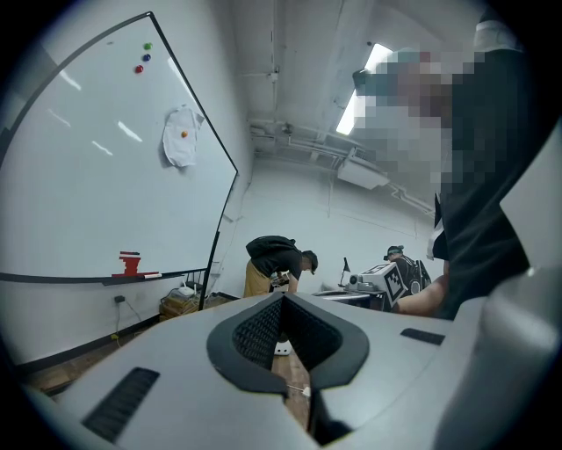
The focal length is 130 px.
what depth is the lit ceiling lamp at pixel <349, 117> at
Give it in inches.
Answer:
48.9 in
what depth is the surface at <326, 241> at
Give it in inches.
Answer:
98.5 in
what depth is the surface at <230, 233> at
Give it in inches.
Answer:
92.5 in
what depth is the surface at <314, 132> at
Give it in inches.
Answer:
79.2 in
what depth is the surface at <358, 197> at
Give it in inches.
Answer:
106.9 in
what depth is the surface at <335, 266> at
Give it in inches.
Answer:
95.2 in
